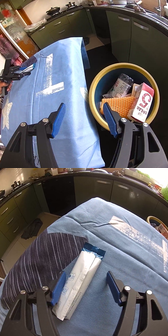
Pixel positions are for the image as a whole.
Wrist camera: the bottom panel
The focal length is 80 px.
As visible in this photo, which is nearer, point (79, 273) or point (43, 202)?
point (79, 273)

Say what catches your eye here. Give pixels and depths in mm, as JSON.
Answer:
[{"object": "blue cloth-covered table", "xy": [132, 258], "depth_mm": 133}]

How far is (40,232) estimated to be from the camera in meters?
1.162

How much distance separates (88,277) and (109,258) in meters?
0.052

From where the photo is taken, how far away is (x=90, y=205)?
18.3 centimetres

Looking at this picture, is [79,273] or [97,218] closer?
[79,273]

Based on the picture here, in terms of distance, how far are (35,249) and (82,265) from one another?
0.085m

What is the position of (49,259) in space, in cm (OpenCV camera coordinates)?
(-5.7, 1.3, 12.2)

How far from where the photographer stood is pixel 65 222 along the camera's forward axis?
15.0cm

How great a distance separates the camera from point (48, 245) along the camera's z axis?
128 mm

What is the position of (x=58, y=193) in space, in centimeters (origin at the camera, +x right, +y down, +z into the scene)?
(-33.2, -76.0, 78.9)

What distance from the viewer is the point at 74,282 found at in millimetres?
98

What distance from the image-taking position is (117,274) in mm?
121

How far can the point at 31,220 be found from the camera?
1.224 metres

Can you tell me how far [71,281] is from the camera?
9.9 cm

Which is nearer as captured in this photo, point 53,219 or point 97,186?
point 97,186

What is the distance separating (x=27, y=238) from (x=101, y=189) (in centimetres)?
131.6

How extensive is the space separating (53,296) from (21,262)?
3.66 inches
